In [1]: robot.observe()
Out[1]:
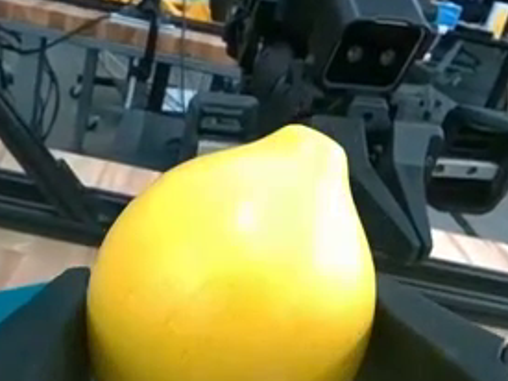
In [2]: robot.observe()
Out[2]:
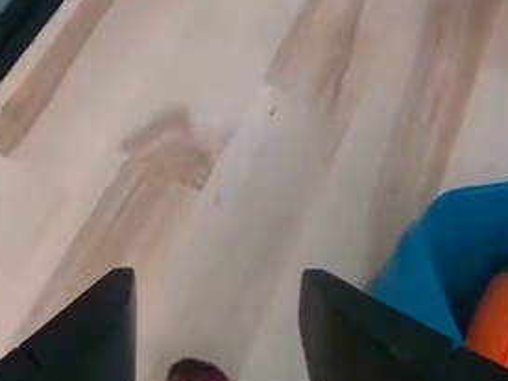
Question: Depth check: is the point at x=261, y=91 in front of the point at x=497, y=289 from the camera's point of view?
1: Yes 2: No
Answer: 2: No

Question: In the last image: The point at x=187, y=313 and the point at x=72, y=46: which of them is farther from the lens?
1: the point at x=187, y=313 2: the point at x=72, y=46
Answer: 2: the point at x=72, y=46

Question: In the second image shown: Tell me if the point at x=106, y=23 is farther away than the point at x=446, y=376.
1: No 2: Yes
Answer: 2: Yes

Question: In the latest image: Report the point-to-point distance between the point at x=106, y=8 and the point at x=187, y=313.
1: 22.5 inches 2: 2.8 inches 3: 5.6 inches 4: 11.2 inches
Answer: 3: 5.6 inches

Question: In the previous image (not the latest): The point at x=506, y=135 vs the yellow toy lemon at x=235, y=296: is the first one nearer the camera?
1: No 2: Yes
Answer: 1: No

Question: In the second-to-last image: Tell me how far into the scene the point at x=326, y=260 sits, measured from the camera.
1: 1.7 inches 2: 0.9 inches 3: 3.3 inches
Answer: 3: 3.3 inches

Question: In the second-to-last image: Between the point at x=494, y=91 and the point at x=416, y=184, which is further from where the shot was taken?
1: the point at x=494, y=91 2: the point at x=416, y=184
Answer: 1: the point at x=494, y=91

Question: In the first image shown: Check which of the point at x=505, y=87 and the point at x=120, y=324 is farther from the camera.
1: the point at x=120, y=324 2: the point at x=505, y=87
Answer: 2: the point at x=505, y=87

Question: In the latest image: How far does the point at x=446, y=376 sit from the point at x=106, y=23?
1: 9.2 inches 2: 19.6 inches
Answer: 1: 9.2 inches

